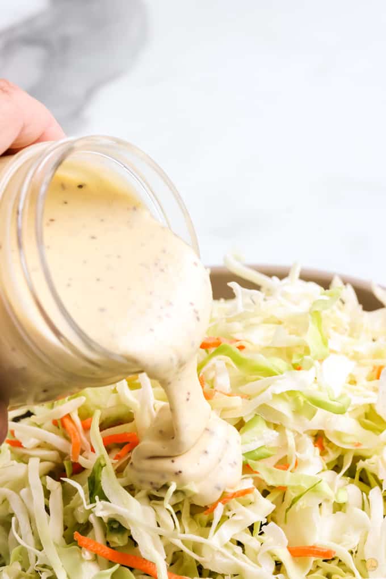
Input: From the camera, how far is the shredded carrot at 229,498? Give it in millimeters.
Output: 502 mm
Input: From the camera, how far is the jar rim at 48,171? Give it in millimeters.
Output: 427 mm
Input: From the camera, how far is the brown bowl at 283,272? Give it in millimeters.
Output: 644 mm
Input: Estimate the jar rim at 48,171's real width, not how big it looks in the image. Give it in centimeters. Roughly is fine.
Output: 7 cm
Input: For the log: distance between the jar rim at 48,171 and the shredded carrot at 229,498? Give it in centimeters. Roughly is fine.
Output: 15 cm
